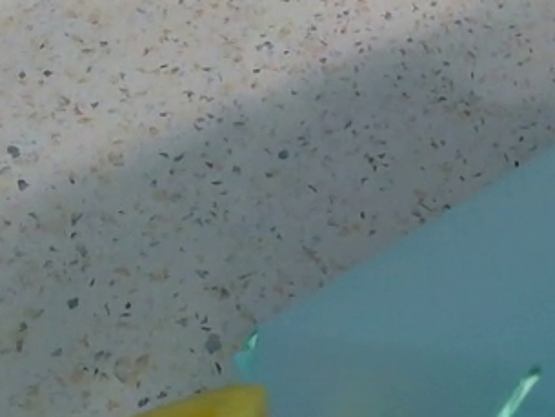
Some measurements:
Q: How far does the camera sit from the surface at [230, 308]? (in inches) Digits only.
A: 8
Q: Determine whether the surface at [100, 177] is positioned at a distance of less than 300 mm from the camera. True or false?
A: true
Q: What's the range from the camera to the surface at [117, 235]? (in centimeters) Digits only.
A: 21
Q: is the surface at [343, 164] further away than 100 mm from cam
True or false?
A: true
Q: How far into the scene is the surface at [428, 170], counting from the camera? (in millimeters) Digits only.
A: 224
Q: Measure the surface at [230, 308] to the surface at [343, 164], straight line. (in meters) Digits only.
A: 0.06
